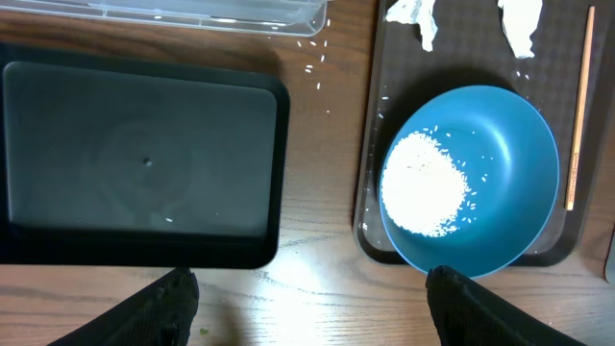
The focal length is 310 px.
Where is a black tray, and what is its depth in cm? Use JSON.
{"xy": [144, 143], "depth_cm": 30.1}
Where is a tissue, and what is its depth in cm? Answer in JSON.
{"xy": [413, 15], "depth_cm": 32.1}
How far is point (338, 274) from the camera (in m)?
0.36
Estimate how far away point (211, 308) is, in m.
0.34
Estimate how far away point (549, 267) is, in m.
0.41
